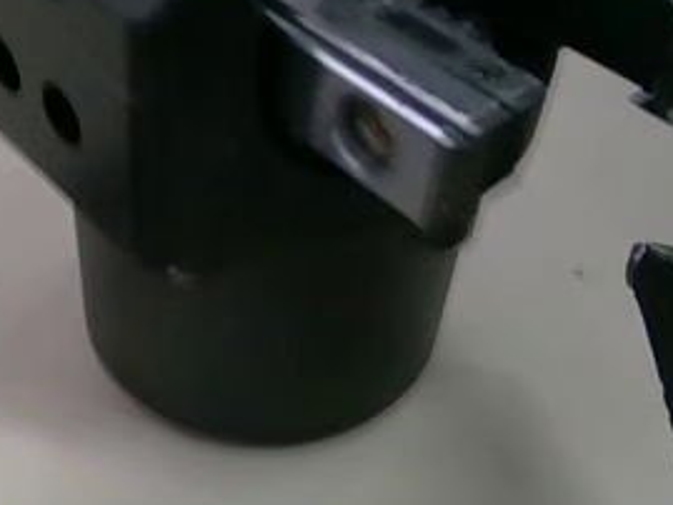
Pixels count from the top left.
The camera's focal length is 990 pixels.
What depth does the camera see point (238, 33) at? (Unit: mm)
I'd estimate 71 millimetres.
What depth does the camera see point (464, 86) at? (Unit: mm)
I'd estimate 70 millimetres.
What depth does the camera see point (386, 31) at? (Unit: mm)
I'd estimate 75 millimetres.
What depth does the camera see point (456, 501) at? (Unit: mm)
I'd estimate 118 millimetres.
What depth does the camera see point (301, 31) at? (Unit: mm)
I'd estimate 73 millimetres.
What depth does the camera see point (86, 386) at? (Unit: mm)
I'd estimate 124 millimetres.
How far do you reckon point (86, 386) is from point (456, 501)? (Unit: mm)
Somewhere around 47 millimetres.
